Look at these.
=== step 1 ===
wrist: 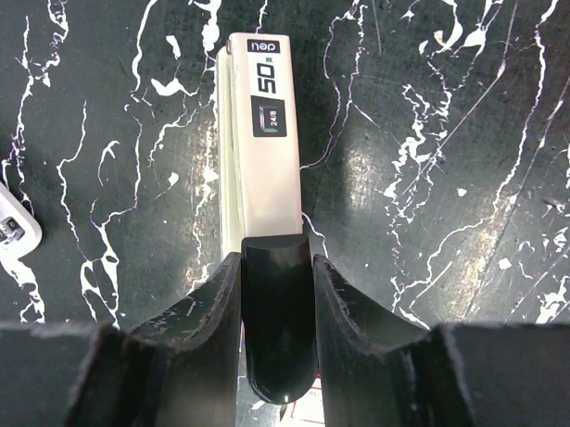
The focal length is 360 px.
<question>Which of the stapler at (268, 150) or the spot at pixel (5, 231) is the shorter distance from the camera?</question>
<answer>the stapler at (268, 150)</answer>
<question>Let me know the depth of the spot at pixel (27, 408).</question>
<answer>0.030 m</answer>
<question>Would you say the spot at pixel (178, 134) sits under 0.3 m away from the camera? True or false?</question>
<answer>true</answer>
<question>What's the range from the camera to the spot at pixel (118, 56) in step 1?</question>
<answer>0.188 m</answer>
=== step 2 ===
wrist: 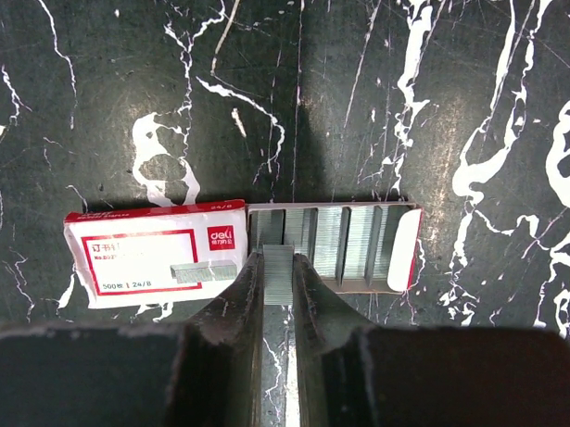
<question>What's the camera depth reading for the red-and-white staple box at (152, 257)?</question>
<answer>0.144 m</answer>
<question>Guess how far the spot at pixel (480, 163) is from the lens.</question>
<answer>0.151 m</answer>
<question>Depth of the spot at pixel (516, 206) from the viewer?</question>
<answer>0.158 m</answer>
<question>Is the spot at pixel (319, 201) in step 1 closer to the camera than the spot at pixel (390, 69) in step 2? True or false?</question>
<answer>false</answer>
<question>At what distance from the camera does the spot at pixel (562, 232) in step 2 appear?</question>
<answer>0.164 m</answer>
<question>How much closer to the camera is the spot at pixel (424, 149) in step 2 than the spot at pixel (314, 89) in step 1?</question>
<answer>0.037 m</answer>
